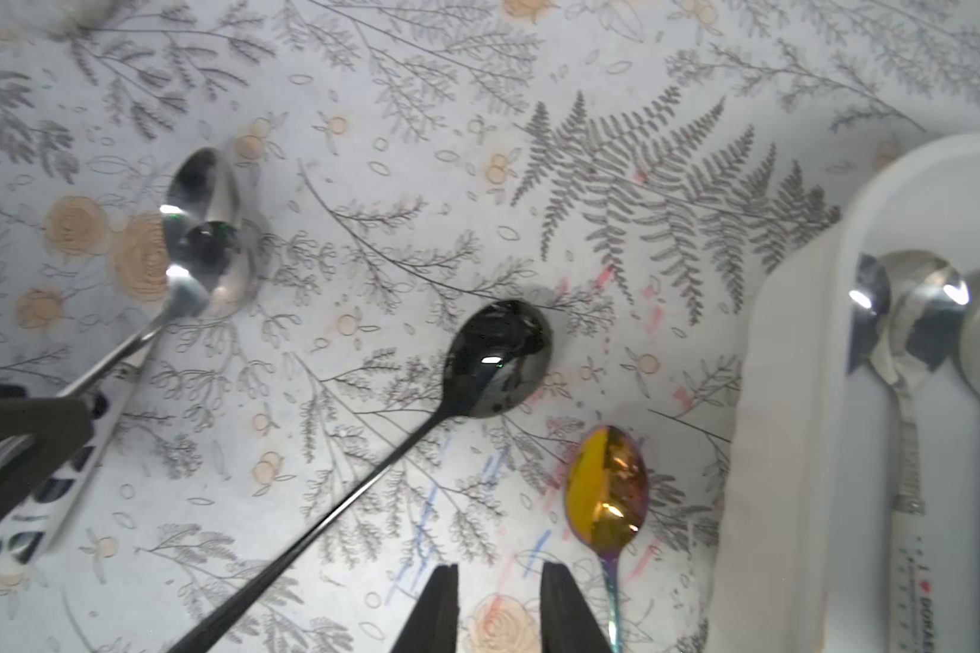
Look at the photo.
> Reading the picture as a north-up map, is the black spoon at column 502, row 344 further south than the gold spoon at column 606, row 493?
No
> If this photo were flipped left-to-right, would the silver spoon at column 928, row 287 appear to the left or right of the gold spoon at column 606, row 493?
Left
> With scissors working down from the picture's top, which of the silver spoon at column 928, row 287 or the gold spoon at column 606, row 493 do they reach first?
The silver spoon
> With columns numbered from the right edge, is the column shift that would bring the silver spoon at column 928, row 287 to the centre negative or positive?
Positive
